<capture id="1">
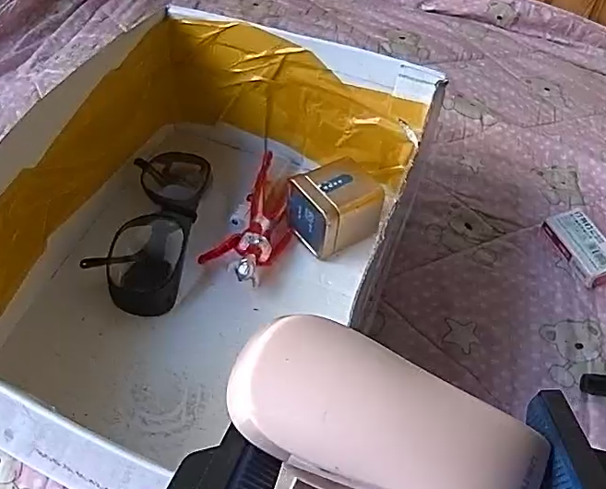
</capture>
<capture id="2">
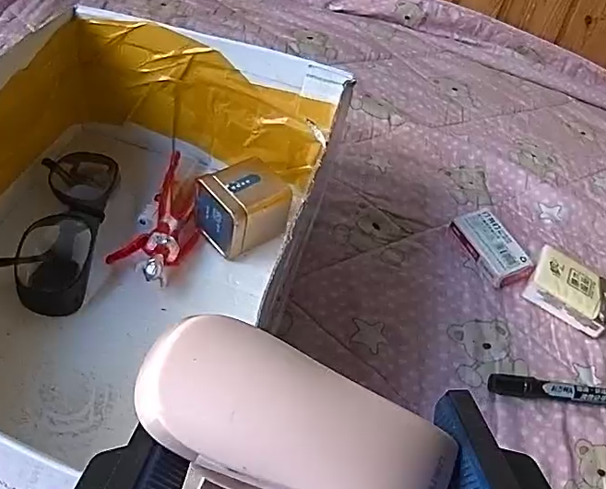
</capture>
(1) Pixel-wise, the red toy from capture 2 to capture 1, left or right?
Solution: Right
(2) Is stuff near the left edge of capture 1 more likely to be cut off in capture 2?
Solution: Yes
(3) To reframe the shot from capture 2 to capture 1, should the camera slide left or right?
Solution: Left
